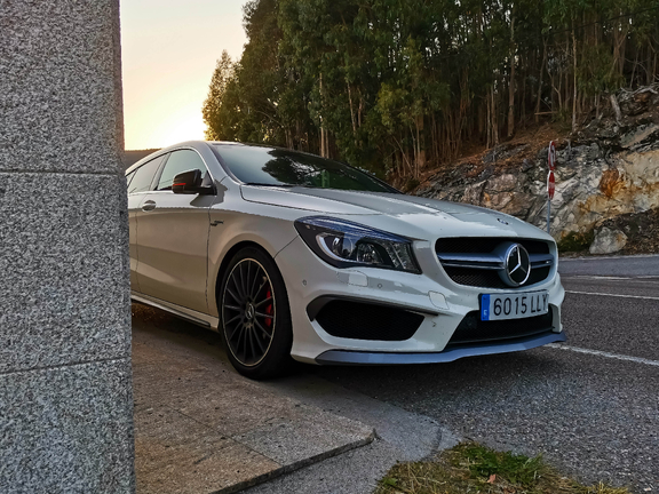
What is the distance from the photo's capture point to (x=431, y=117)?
25378 millimetres

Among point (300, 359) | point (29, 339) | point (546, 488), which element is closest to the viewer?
point (29, 339)

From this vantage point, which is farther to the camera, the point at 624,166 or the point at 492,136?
the point at 492,136

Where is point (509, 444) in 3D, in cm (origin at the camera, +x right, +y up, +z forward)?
(76, -83, 275)

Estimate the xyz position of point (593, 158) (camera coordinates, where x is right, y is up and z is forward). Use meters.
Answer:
(7.41, 2.49, 18.31)

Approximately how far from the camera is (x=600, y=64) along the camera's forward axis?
19.9 metres

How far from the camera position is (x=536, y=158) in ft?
64.2

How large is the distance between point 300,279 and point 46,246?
1.60 meters

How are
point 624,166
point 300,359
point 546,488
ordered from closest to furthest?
point 546,488 → point 300,359 → point 624,166

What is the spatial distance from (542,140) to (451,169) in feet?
10.4

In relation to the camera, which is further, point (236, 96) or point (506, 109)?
point (236, 96)

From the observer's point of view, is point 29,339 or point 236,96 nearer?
point 29,339

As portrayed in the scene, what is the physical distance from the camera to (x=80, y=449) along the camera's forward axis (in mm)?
1884

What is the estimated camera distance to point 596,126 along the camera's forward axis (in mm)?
19222

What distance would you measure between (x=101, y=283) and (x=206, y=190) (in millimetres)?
2285

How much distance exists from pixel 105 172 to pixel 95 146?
3.0 inches

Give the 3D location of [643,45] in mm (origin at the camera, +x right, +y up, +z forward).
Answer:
(10635, 6839, 22038)

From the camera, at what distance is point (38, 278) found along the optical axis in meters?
1.82

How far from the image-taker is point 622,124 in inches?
732

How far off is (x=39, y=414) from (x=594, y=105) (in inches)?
861

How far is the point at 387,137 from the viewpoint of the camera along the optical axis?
88.4ft

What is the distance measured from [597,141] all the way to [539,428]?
17458 mm

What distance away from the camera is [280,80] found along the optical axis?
3714 centimetres
